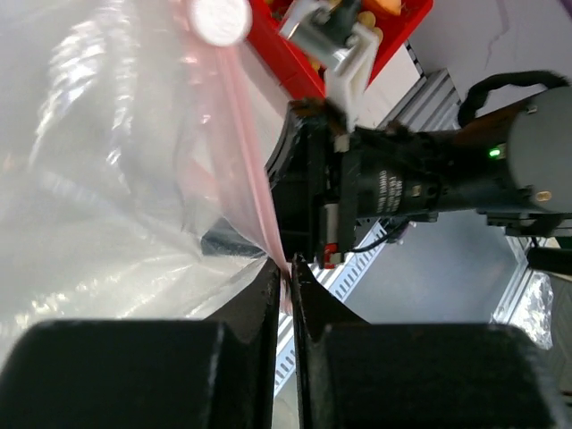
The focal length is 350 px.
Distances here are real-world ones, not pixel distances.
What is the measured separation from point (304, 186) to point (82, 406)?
0.187 metres

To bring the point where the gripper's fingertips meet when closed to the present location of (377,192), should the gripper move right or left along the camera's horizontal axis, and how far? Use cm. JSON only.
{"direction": "right", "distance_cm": 5.7}

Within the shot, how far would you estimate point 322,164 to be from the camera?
201 millimetres

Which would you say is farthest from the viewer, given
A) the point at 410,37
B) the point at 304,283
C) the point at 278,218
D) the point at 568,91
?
the point at 410,37

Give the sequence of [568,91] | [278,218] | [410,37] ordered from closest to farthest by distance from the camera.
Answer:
1. [568,91]
2. [278,218]
3. [410,37]

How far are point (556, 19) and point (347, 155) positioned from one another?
571mm

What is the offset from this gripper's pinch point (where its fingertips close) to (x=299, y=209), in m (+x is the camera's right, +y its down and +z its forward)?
(0.011, -0.020, 0.067)

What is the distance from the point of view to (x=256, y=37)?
43.7cm

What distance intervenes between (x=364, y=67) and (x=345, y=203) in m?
0.075

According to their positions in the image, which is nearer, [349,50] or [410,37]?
[349,50]

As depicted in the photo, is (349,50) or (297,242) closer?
(349,50)

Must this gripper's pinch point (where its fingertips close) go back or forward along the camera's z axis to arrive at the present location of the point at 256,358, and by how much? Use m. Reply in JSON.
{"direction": "back", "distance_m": 0.100}

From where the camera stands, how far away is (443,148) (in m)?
0.207

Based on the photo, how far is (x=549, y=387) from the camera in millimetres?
30

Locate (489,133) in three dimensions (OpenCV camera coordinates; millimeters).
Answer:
(107, -41, 181)

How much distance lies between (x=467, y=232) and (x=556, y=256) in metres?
0.297

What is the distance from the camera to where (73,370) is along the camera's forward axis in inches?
1.23

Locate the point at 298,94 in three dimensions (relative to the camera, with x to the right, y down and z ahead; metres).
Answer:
(0.017, -0.162, 0.476)

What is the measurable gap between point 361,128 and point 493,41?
56.3 cm

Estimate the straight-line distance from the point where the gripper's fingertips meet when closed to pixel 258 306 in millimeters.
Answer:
61

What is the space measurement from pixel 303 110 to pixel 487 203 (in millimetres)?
120

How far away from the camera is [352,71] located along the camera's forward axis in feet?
0.610

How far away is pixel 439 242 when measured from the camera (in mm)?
675

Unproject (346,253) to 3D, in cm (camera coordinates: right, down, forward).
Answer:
(3.8, 2.6, 22.0)

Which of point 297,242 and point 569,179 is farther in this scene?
point 297,242

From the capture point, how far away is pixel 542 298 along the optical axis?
1.071 meters

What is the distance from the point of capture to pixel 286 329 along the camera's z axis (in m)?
0.490
